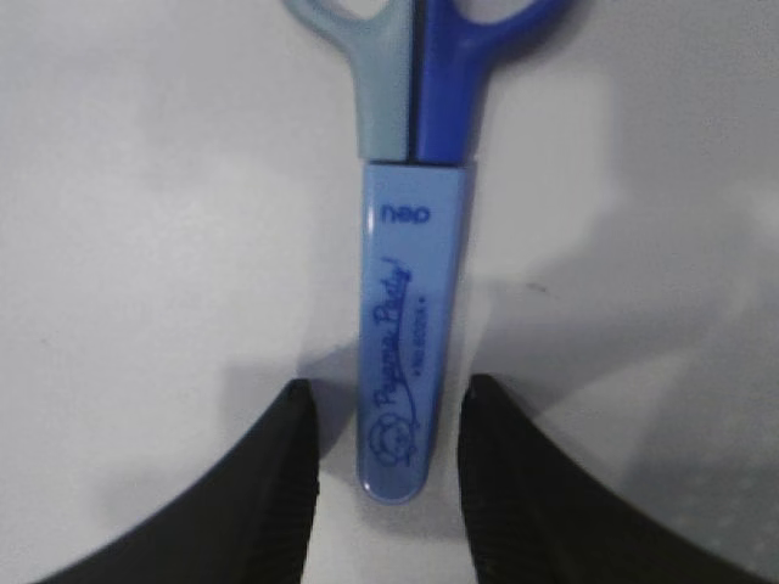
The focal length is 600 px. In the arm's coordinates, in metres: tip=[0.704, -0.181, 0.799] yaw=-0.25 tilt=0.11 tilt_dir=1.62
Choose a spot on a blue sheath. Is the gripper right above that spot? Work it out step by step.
Blue sheath: pixel (415, 203)
Going straight down, the gripper lands at: (386, 395)
Offset right in the picture ≈ 0.005 m
Offset up in the picture ≈ 0.041 m
Picture right, in the arm's axes = (cos(yaw), sin(yaw)) = (cos(-0.25), sin(-0.25)) = (0.969, -0.247)
Picture up, in the arm's axes = (-sin(yaw), cos(yaw)) = (0.247, 0.969)
Move = offset right × picture right + offset up × picture up = 0.005 × (0.969, -0.247) + 0.041 × (0.247, 0.969) = (0.015, 0.038) m
New position = tip + move = (0.704, -0.181) + (0.015, 0.038) = (0.719, -0.143) m
Length of the move = √(0.015² + 0.038²) = 0.041 m
Lined up (within 0.02 m)? 0.041 ≥ 0.02, so no
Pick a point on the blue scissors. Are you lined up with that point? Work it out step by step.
Blue scissors: pixel (420, 60)
Going straight down, the gripper lands at: (386, 395)
Offset right in the picture ≈ 0.005 m
Offset up in the picture ≈ 0.064 m
Picture right, in the arm's axes = (cos(yaw), sin(yaw)) = (cos(-0.25), sin(-0.25)) = (0.969, -0.247)
Picture up, in the arm's axes = (-sin(yaw), cos(yaw)) = (0.247, 0.969)
Move = offset right × picture right + offset up × picture up = 0.005 × (0.969, -0.247) + 0.064 × (0.247, 0.969) = (0.021, 0.061) m
New position = tip + move = (0.704, -0.181) + (0.021, 0.061) = (0.725, -0.120) m
Length of the move = √(0.021² + 0.061²) = 0.065 m
Lined up (within 0.02 m)? 0.065 ≥ 0.02, so no
